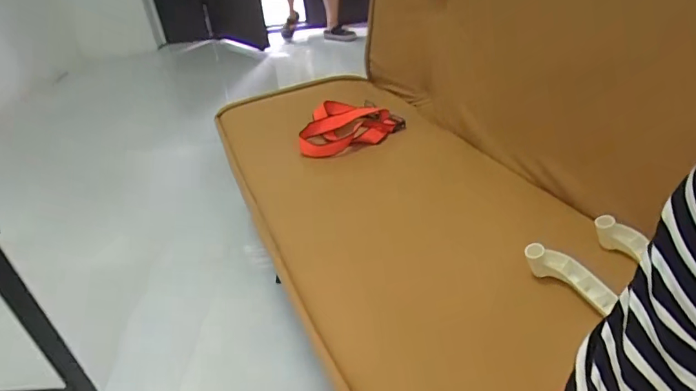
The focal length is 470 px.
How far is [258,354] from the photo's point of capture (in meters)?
0.98

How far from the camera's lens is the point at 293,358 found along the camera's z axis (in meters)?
0.99

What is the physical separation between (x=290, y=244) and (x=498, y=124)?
1028 millimetres

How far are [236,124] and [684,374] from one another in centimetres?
124.1

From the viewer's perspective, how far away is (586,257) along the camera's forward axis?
0.84 meters

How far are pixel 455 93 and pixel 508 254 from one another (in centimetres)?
73.4

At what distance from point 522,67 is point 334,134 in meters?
0.81

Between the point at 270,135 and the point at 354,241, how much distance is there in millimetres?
645

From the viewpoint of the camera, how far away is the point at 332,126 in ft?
3.74

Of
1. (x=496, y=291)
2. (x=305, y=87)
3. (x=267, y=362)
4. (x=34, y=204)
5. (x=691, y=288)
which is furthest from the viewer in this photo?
(x=34, y=204)

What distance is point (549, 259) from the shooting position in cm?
66.3

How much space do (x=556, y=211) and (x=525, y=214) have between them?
0.05 m

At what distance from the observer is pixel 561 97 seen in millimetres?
1590

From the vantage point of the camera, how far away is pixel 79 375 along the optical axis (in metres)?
0.94

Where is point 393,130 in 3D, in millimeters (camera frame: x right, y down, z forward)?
(106, -153, 1100)

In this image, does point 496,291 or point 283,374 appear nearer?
point 496,291

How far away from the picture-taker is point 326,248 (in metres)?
0.82

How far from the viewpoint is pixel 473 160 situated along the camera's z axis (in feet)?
3.18

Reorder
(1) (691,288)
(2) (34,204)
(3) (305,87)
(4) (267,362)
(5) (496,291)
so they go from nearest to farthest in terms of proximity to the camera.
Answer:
(1) (691,288) → (5) (496,291) → (4) (267,362) → (3) (305,87) → (2) (34,204)

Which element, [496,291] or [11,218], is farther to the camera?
[11,218]

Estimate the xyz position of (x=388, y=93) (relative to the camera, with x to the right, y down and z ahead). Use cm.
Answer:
(11.8, -29.3, 134.8)

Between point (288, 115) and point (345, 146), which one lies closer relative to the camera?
point (345, 146)

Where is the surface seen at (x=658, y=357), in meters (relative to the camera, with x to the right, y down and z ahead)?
(0.148, 0.078, 0.224)
